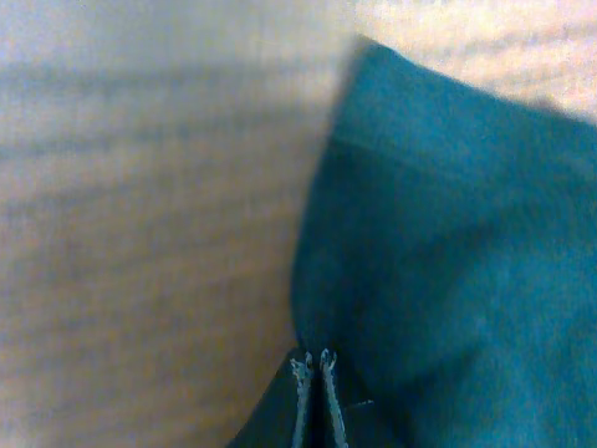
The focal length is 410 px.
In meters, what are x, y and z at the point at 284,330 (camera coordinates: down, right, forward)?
(0.026, -0.003, 0.100)

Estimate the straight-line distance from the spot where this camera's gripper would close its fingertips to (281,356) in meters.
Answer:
0.009

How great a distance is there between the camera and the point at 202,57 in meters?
0.104

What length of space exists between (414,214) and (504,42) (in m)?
0.055

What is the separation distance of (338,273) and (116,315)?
0.054m

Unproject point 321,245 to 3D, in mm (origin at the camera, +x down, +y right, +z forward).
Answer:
(5, 6, 102)

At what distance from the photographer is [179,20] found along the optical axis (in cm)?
10.4

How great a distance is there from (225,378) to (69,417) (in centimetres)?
3.7

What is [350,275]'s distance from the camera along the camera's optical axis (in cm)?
10.1

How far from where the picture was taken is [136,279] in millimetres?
99

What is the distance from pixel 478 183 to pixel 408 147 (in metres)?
0.021

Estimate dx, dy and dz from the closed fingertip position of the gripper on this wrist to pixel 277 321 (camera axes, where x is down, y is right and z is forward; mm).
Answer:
(-10, -9, 5)

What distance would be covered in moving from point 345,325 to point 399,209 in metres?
0.033

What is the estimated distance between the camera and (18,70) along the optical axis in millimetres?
101

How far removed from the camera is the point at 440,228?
104 mm

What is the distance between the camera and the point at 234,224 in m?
0.101

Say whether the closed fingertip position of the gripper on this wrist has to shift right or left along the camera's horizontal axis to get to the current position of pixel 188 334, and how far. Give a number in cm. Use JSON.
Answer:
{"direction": "left", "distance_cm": 3.0}

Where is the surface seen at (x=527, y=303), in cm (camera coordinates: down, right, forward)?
(2.1, 6.0, 10.3)

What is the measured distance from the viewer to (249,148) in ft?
0.336

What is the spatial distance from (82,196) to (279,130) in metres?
0.050

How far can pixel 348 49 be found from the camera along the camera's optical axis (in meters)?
0.106
